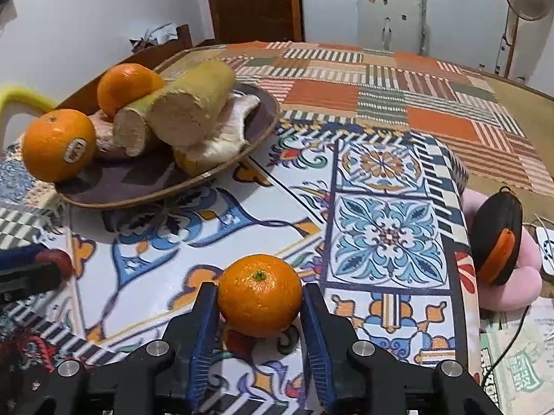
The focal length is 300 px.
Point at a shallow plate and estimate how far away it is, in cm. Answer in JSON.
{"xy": [145, 178], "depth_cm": 20.6}
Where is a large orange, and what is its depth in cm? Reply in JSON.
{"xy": [124, 84], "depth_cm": 19.1}
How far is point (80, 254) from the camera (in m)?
0.17
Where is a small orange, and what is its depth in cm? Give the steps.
Position in the image: (261, 293)
Endpoints: (218, 295), (301, 295)
Apparent span = 301 - 218 = 83 px
Actual span ≈ 3.2 cm
Distance = focal length × actual span / apparent span = 300 × 3.2 / 83 = 11.6 cm
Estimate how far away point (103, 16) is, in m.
1.30
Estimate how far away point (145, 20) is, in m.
1.67
